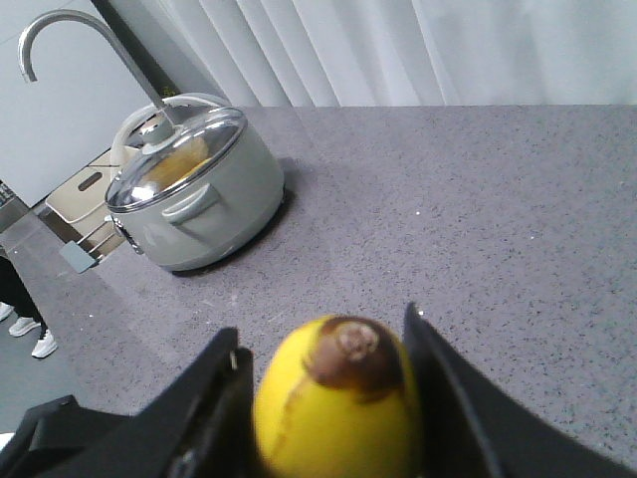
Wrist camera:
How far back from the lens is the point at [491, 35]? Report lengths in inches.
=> 24.2 inches.
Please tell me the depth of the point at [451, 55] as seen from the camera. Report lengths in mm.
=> Somewhere near 674 millimetres.
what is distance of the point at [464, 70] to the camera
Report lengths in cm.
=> 67.8 centimetres or so.
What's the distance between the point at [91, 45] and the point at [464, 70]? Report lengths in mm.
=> I get 1122 millimetres.
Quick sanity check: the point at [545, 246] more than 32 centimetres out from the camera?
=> yes
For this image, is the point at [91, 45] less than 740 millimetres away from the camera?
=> no
